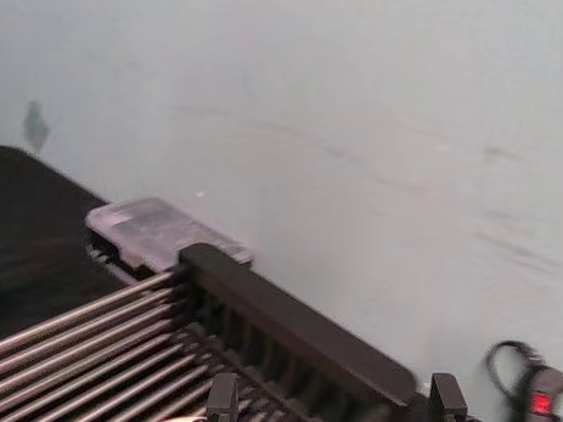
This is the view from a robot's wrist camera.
**Question:** From the camera's point of view, how much farther is the spot at pixel (164, 185) than the spot at pixel (443, 40)?
(a) 40.7 centimeters
(b) 24.8 centimeters
**Answer:** (b)

**Question:** Can you see whether the spot at pixel (316, 353) or the spot at pixel (392, 354) is farther from the camera?
(a) the spot at pixel (392, 354)
(b) the spot at pixel (316, 353)
**Answer:** (a)

**Question:** Going by depth from the camera, is the spot at pixel (332, 124) the nearer one relative to the spot at pixel (40, 375)?
(a) Yes
(b) No
**Answer:** (b)

